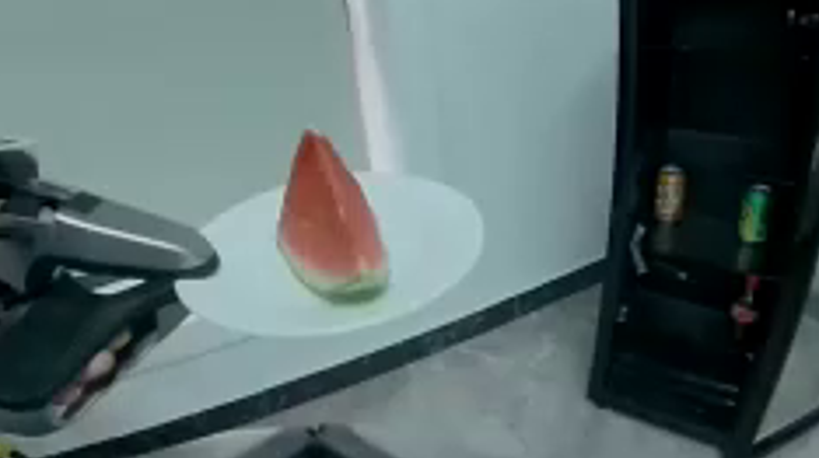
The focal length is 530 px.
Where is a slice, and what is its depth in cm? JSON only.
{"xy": [323, 218], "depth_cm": 21.6}
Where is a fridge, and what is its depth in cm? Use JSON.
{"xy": [733, 197], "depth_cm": 102.4}
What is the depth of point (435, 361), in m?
1.473
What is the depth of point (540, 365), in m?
1.384
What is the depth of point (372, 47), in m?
1.245
